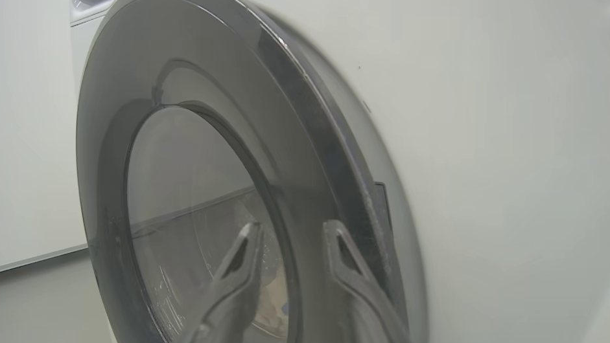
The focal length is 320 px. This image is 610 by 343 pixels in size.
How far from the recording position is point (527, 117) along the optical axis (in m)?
0.14

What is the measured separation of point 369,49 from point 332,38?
2.2 centimetres

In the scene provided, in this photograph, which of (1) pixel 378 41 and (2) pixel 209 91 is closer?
(1) pixel 378 41

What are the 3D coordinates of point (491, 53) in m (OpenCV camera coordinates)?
(0.077, -0.049, 0.141)

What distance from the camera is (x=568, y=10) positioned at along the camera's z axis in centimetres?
12.6

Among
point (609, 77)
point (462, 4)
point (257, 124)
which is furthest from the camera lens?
point (257, 124)

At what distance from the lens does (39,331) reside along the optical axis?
83.9 centimetres

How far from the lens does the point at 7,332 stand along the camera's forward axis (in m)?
0.83

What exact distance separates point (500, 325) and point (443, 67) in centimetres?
12.8

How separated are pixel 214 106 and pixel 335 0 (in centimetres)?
8.6

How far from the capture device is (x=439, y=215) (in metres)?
0.16

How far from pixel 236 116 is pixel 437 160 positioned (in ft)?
0.35

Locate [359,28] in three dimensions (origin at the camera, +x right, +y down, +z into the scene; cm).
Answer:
(2.7, -7.0, 17.0)

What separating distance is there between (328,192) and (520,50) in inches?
3.77

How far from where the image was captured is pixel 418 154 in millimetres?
163

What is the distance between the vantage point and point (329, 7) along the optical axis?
177mm

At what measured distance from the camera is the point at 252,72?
16.8cm

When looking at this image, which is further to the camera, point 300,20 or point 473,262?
point 300,20

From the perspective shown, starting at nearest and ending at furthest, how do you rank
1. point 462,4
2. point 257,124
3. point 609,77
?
point 609,77 → point 462,4 → point 257,124

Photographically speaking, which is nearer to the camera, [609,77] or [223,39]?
[609,77]

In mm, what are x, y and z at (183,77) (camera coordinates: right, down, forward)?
(-77, -59, 208)

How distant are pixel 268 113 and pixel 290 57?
2.8 cm

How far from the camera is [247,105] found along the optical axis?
0.17 m
